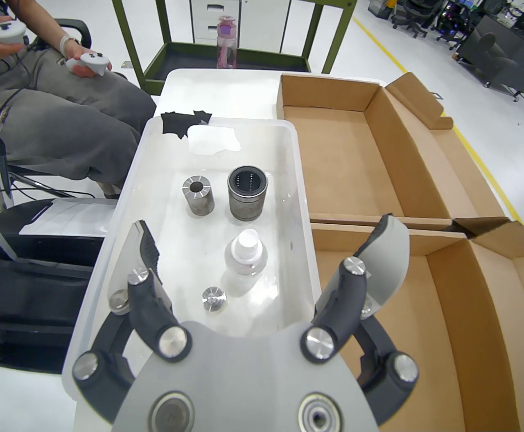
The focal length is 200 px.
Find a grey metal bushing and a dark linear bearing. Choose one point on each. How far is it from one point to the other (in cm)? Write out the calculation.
Grey metal bushing: at (197, 195), depth ≈ 25.9 cm
Dark linear bearing: at (247, 199), depth ≈ 24.0 cm
Difference in the image plane ≈ 6.7 cm
Depth difference = 25.9 - 24.0 = 1.9 cm
Distance = √(difference in the image plane² + depth difference²) = √(6.7² + 1.9²) = 7.0 cm
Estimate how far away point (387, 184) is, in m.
0.346
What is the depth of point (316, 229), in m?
0.226
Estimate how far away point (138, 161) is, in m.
0.221
